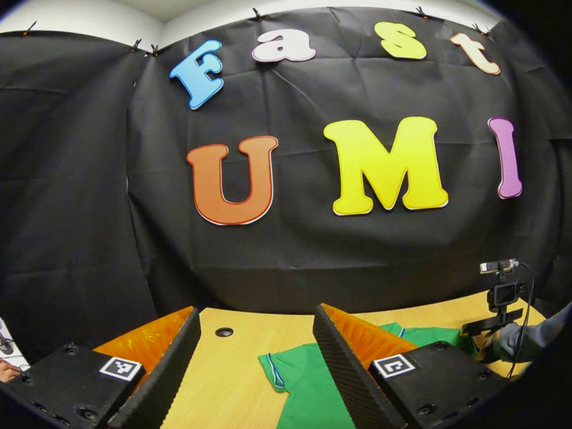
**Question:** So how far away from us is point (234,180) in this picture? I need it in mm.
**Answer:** 695mm

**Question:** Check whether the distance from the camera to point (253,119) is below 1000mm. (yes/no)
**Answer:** yes

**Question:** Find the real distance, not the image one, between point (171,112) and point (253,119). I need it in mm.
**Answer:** 361mm

